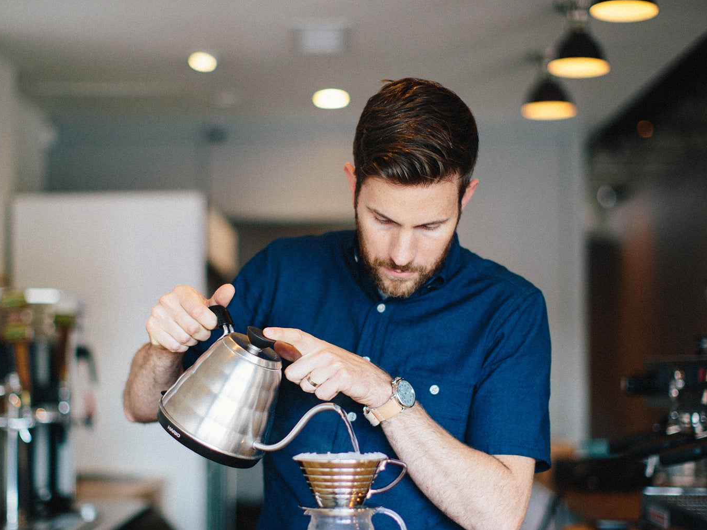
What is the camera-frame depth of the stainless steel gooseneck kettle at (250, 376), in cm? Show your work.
Edge pixels: (157, 417), (339, 406)
True size across the view ≈ 23.7 cm
Size in pixels = √((339 - 157)² + (417 - 406)²) = 182 px
Focal length ≈ 800 px
Distance = focal length × true size / size in pixels = 800 × 23.7 / 182 = 104.2 cm
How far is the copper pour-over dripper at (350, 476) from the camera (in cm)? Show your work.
Edge pixels: (301, 470), (406, 468)
True size across the view ≈ 13.0 cm
Size in pixels = √((406 - 301)² + (470 - 468)²) = 105 px
Distance = focal length × true size / size in pixels = 800 × 13.0 / 105 = 99.0 cm
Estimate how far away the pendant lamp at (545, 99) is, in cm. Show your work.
Edge pixels: (521, 108), (576, 108)
True size across the view ≈ 24.2 cm
Size in pixels = 576 - 521 = 55 px
Distance = focal length × true size / size in pixels = 800 × 24.2 / 55 = 352.0 cm
